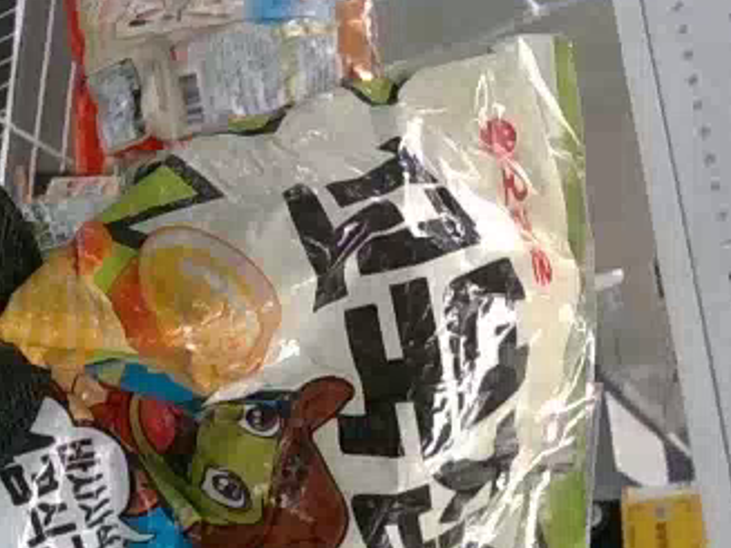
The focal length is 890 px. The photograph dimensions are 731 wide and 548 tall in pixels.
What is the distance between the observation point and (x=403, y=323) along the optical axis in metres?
0.186

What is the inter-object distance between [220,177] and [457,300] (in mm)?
57

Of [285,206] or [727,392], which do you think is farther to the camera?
[727,392]

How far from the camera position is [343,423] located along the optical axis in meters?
0.185

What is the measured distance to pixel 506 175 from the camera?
0.217 metres

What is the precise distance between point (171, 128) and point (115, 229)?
415 mm

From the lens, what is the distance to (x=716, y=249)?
0.436m

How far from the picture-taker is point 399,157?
0.652 ft

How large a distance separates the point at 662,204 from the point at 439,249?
29.8 cm

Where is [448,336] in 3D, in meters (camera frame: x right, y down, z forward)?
(0.018, 0.014, 0.191)

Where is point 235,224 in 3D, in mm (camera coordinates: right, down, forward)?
(-26, -10, 178)

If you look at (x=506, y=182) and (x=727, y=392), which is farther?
(x=727, y=392)

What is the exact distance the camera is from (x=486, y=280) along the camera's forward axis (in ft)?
0.653

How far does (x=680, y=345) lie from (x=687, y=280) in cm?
3.3

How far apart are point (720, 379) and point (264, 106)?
314 millimetres

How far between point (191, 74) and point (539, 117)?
381 millimetres

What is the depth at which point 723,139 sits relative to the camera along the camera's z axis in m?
0.454

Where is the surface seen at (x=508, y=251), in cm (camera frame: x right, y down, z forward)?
(3.3, -0.5, 20.6)

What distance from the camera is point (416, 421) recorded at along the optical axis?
0.611 ft

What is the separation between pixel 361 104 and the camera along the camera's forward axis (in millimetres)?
211
